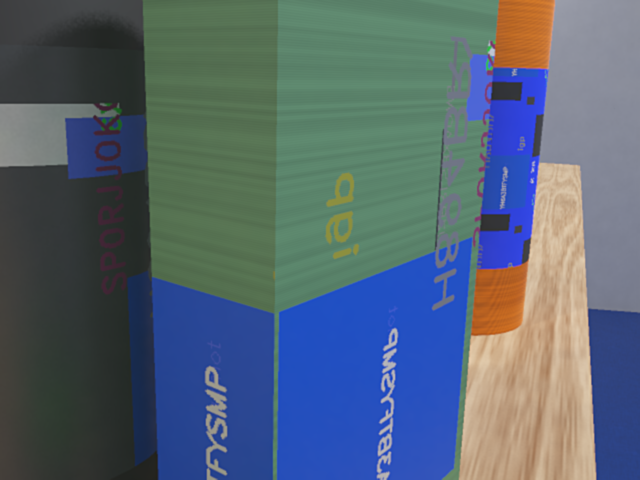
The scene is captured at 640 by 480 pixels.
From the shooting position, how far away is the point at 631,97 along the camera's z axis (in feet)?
9.912

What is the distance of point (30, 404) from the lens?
6.62 inches

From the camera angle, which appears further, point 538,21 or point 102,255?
point 538,21

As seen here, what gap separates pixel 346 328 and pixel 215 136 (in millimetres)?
53

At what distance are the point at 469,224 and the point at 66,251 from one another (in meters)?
0.111

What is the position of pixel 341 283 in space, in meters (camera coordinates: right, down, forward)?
(0.005, 0.010, 0.154)

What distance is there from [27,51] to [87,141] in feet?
0.076

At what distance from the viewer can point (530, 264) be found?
0.553m

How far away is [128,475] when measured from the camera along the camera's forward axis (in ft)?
0.618

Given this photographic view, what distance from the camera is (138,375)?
0.186 meters

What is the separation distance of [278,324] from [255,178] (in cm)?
2.9

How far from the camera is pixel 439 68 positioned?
0.174m

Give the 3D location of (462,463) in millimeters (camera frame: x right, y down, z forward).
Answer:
(55, 87, 269)

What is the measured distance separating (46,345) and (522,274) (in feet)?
0.990

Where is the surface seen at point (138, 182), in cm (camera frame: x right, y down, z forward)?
(-4.6, -1.5, 17.6)

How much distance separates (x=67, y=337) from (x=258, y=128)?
7.6cm

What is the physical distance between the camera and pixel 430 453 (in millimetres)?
208

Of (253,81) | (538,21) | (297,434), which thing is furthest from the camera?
(538,21)

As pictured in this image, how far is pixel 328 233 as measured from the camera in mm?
147

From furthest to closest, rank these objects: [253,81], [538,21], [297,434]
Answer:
[538,21], [297,434], [253,81]

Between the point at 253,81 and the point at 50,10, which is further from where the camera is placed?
the point at 50,10

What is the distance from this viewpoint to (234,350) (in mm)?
146

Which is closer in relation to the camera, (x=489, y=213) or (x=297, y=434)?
(x=297, y=434)
